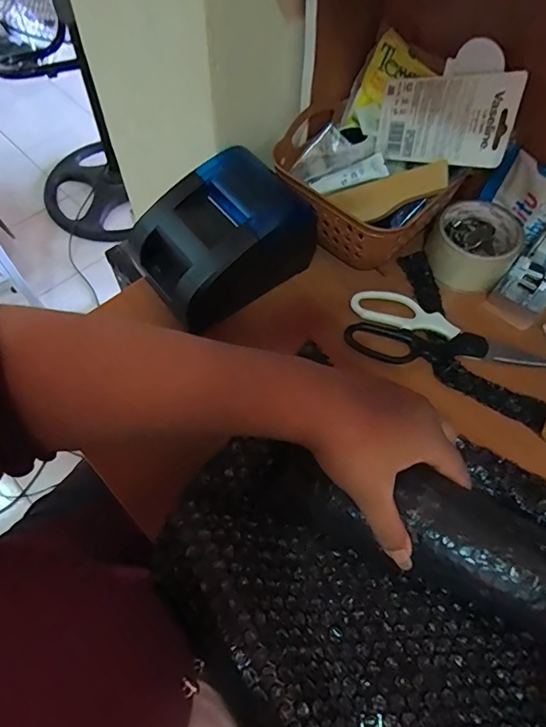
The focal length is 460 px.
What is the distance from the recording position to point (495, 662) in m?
0.320

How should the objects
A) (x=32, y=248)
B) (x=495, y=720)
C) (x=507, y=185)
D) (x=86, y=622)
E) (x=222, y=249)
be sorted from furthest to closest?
(x=32, y=248) → (x=507, y=185) → (x=222, y=249) → (x=495, y=720) → (x=86, y=622)

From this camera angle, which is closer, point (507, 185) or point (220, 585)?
point (220, 585)

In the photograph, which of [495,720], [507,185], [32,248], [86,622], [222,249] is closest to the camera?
[86,622]

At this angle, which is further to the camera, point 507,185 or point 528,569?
point 507,185

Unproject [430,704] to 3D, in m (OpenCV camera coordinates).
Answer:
(0.104, 0.226, 0.306)

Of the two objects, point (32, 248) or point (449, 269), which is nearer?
point (449, 269)

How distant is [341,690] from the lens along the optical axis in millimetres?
309

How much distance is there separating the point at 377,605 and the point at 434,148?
404 mm

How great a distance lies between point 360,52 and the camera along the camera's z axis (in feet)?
1.515

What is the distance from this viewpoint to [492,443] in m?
0.402

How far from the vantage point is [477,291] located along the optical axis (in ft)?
1.565

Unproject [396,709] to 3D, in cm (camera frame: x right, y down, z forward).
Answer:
(8.1, 22.8, 30.4)

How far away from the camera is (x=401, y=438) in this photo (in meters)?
0.303

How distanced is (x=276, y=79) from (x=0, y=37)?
1.833 metres

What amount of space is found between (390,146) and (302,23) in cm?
14.1

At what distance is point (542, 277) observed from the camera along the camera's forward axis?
479 mm

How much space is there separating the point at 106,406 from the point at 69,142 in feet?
7.220

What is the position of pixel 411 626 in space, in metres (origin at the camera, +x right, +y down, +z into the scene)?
(0.098, 0.187, 0.329)

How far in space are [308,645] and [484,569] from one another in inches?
5.08

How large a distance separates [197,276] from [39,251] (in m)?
1.411

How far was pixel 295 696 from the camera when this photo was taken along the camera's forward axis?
29.3 cm

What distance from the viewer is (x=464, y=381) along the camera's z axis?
0.427m
